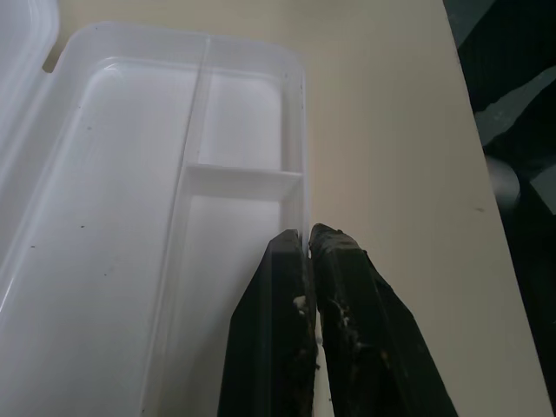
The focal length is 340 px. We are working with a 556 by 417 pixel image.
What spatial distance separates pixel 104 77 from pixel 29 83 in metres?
0.029

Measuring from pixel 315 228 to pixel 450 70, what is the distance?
0.146 m

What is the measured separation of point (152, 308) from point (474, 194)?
14.3 centimetres

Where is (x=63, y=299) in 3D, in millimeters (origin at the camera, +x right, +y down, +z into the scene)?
(-64, 27, 103)

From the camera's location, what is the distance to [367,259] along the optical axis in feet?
0.251

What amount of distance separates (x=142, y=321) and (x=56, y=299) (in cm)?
2.7

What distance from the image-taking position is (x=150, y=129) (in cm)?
13.6

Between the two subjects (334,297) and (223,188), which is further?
(223,188)

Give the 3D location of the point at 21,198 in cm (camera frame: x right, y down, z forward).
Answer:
(-8.3, -0.4, 11.0)

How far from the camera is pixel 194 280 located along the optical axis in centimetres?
10.9

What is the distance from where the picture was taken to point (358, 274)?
0.072 m

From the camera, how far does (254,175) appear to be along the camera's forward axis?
0.125 metres

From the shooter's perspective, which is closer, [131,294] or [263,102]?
[131,294]

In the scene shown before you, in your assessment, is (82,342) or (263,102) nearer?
(82,342)

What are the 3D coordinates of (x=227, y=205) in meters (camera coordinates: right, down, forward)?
(-0.018, -0.002, 0.125)

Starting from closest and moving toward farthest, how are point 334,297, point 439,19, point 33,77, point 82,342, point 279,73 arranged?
point 334,297, point 82,342, point 33,77, point 279,73, point 439,19

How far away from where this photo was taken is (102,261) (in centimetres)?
10.9

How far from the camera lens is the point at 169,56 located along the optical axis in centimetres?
15.2

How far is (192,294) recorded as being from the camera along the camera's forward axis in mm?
107

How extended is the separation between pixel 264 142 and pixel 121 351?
9.1cm

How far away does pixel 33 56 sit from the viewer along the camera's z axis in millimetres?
129

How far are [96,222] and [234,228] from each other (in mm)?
46

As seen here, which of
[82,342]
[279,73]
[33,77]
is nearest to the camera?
[82,342]
